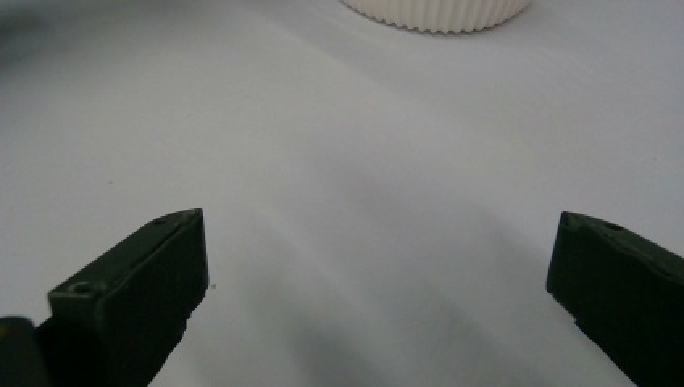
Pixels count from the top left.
Input: From where this photo was taken, how far away is point (479, 329)? (Unit: inches) Answer in JSON.
Output: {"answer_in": 5}
Input: What's the distance to point (218, 265) from the camera position? (Unit: inches) Answer in JSON.
Output: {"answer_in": 5}
Input: Measured from the camera, is point (378, 278) farther than point (663, 49)? Answer in JSON.
Output: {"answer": false}
Input: How much distance separates the camera from point (166, 203)? (Unit: inches) Answer in JSON.
Output: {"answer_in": 6}
Input: Is the camera closer to point (181, 147) than to point (266, 23)? Answer in JSON.
Output: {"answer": true}
Input: What distance separates point (378, 278) from point (266, 23)? (Unit: inches) Answer in JSON.
Output: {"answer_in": 8}
